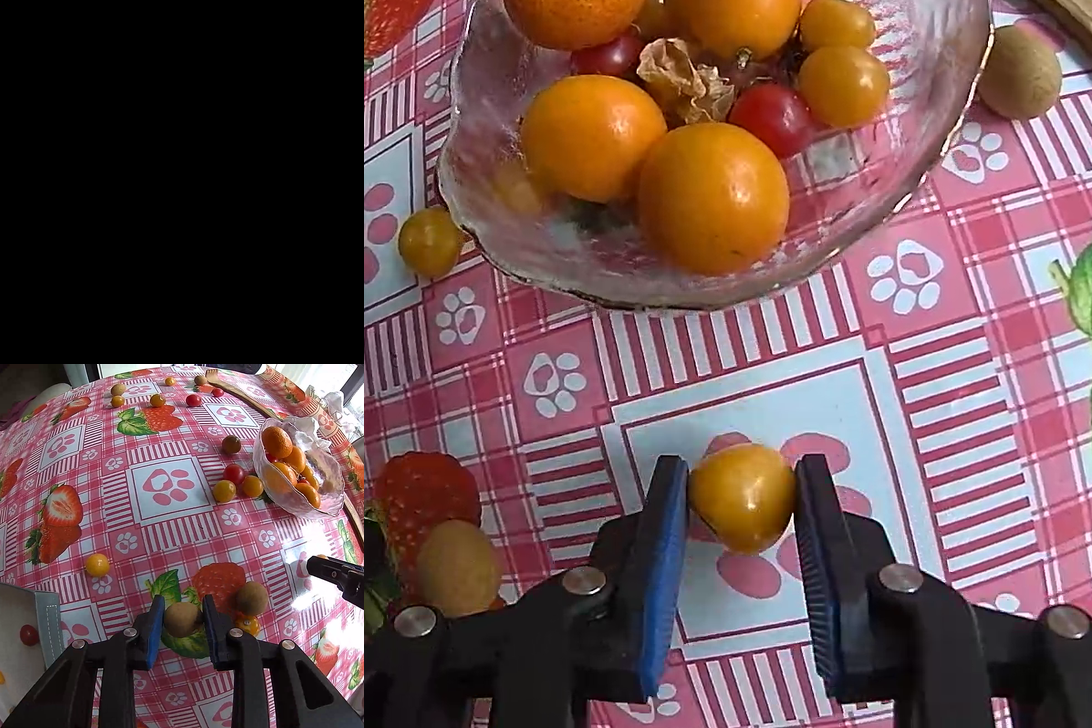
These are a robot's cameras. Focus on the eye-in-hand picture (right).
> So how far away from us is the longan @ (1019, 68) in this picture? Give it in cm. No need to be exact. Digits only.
12
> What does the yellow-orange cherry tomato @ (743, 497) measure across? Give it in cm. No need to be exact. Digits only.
2
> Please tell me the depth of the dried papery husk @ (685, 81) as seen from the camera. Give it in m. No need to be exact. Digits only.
0.13
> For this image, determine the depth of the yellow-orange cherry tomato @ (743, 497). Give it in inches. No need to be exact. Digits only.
5
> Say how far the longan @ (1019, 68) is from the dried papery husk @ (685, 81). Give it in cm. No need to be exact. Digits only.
8
